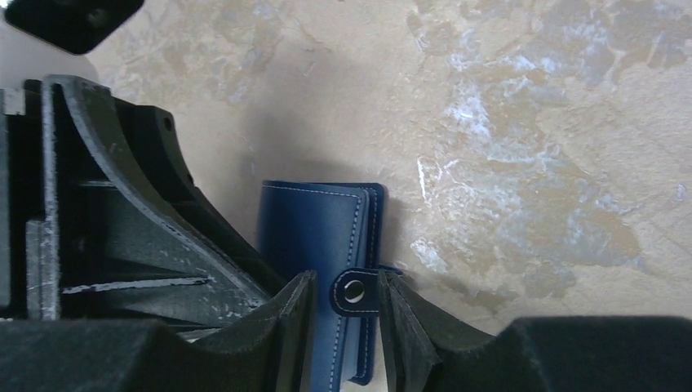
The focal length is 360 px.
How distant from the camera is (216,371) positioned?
0.152ft

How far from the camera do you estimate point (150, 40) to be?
11.99 inches

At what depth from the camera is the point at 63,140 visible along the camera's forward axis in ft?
0.412

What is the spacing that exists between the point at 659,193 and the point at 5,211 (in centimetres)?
23.9

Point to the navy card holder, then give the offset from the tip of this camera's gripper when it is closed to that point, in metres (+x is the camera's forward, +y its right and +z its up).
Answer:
[310, 229], offset (0.032, -0.019, 0.011)

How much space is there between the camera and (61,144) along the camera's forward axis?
125mm

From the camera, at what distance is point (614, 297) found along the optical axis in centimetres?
13.8

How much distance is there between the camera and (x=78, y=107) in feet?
0.405

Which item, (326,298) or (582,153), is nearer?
(582,153)

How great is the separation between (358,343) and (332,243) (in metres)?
0.052

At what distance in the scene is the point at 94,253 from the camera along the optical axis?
0.139 metres

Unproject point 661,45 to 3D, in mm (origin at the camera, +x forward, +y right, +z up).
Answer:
(139, 122, 62)

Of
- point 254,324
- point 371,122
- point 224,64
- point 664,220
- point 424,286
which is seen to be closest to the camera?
point 254,324

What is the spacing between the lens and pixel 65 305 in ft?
0.421

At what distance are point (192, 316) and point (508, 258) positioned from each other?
138 millimetres

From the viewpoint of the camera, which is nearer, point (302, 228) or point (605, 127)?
point (605, 127)

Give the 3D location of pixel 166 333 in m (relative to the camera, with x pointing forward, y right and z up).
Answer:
(0.038, -0.020, -0.014)

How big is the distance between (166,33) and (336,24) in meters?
0.170
